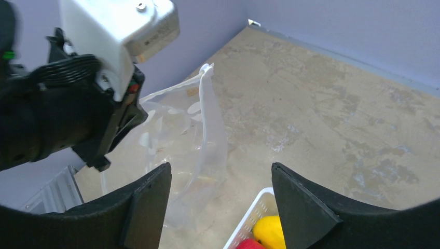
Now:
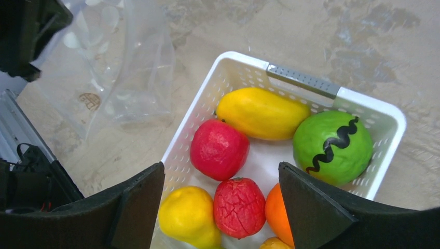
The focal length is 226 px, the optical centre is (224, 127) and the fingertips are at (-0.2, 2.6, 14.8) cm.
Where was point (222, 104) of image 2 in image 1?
[259, 226]
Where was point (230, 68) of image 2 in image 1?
[268, 197]
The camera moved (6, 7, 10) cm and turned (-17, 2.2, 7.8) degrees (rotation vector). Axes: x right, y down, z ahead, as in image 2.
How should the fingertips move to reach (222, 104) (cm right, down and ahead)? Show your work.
Match in image 1: (259, 226)
Lens distortion: small
With the camera's turn undone = (259, 226) rotated by (17, -2.2, -7.8) degrees = (256, 149)
Shift in y = 149 - 104 = 45 px
Pixels from centre = 149 - 127 = 22 px
Depth = (focal length * move down - pixels from centre * move ahead) / shift = (226 * 7 - 22 * 10) / 45 = (1582 - 220) / 45 = 1362 / 45 = 30.3 cm
Right of the camera = (x - centre x) * depth / focal length = (222 - 224) * 30.3 / 226 = -0.3 cm
Down from the camera = (y - centre y) * depth / focal length = (104 - 127) * 30.3 / 226 = -3.1 cm
From the fingertips = (right, down, depth) - fingertips = (-0.3, -3.1, 30.3) - (-0.2, 2.6, 14.8) = (-0.1, -5.7, 15.5) cm
Would closing now pinch that exact spot? no
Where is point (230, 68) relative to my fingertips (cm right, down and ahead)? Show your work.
Match in image 1: (268, 197)
Lens distortion: small
With the camera's turn undone = (268, 197) rotated by (17, -2.2, -7.8) degrees = (262, 122)
Shift in y = 122 - 68 = 54 px
Pixels from centre = 122 - 127 = -5 px
Depth = (focal length * move down - pixels from centre * move ahead) / shift = (226 * 7 - (-5) * 10) / 54 = (1582 - (-50)) / 54 = 1632 / 54 = 30.2 cm
Right of the camera = (x - centre x) * depth / focal length = (230 - 224) * 30.2 / 226 = 0.8 cm
Down from the camera = (y - centre y) * depth / focal length = (68 - 127) * 30.2 / 226 = -7.9 cm
From the fingertips = (right, down, depth) - fingertips = (0.8, -7.9, 30.2) - (-0.2, 2.6, 14.8) = (1.0, -10.5, 15.4) cm
Would closing now pinch that exact spot? no
